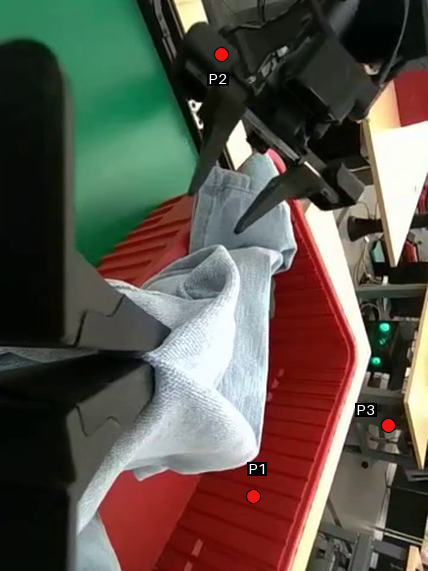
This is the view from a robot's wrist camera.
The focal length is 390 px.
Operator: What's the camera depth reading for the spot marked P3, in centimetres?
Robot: 285.6 cm
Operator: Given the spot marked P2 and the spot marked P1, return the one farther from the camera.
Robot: The spot marked P1
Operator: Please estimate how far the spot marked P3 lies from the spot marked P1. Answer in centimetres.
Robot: 270.9 cm
